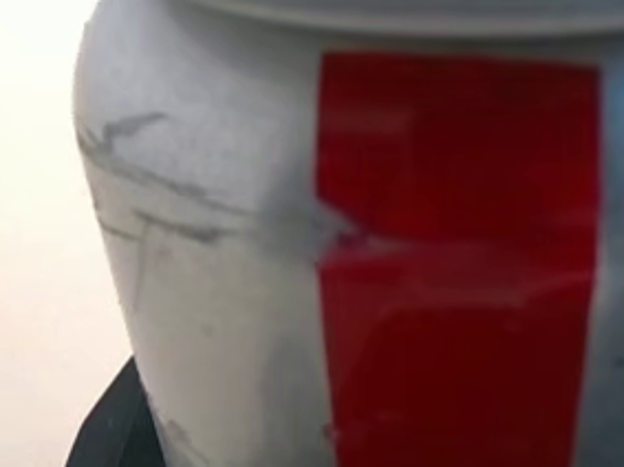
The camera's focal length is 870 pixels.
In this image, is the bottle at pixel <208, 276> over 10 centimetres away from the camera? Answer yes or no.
No

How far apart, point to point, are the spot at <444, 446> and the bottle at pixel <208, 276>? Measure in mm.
20 millimetres

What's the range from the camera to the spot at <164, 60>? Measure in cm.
6.0 centimetres

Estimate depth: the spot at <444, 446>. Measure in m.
0.061 metres

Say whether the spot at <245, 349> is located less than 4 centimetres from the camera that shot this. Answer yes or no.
No

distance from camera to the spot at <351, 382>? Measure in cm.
6.0 centimetres

